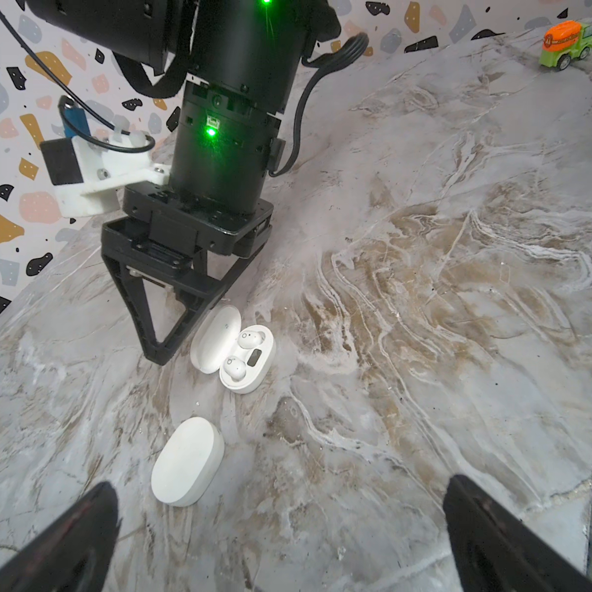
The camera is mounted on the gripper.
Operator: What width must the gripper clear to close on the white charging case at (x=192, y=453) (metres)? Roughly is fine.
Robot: 0.04
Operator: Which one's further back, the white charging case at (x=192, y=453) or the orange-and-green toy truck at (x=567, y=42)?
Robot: orange-and-green toy truck
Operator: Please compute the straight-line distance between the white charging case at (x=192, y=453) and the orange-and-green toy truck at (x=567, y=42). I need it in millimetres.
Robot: 536
